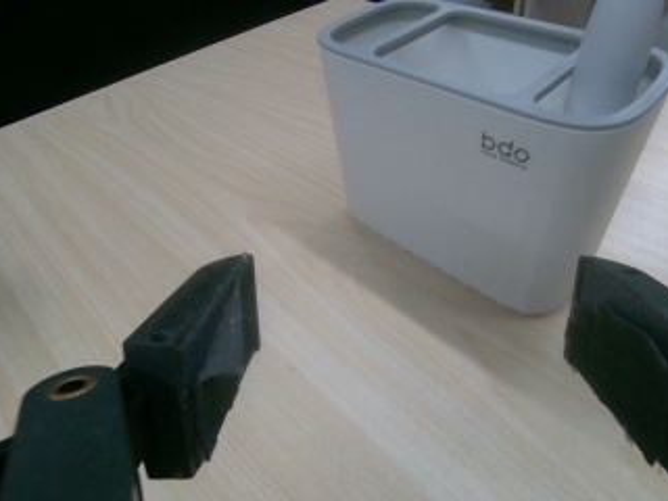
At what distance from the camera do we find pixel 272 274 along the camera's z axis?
10.52 inches

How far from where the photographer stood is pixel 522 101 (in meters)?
0.155

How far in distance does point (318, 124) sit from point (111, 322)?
0.714 feet

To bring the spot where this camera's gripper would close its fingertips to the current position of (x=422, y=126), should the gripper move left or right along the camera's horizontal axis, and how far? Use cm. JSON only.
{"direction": "right", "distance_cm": 2.0}

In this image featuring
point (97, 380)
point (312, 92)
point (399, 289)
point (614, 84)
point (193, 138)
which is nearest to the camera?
point (97, 380)

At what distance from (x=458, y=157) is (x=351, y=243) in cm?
10.6

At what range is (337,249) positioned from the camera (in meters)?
0.275

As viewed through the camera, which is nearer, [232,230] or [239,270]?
[239,270]

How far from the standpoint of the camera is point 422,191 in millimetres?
218

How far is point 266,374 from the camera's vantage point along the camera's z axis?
223mm

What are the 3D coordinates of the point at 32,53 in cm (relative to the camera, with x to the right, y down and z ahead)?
(-42.5, -28.0, 67.6)

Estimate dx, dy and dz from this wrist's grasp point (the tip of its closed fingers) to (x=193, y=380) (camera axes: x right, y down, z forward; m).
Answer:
(-0.039, 0.013, -0.042)

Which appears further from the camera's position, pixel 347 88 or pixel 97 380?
pixel 347 88

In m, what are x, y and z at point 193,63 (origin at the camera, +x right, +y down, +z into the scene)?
(-0.149, -0.200, 0.497)

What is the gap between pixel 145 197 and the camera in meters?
0.335

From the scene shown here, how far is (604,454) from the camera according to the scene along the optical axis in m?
0.175

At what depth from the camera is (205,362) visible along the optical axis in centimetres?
7.4

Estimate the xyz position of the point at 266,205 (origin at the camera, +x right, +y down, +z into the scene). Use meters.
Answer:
(-0.045, -0.030, 0.313)

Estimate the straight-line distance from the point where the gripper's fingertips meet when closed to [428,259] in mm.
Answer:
143

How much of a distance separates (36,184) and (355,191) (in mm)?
258

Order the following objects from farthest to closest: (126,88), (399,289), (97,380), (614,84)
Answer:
(126,88)
(399,289)
(614,84)
(97,380)

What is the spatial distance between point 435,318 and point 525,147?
0.343 feet

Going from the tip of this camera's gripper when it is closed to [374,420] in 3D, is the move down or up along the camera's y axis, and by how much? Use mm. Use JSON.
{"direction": "down", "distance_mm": 68}

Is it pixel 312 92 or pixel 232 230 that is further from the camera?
pixel 312 92

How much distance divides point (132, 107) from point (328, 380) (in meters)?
0.348

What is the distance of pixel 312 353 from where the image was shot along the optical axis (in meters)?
0.227

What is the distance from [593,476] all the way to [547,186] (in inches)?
4.56
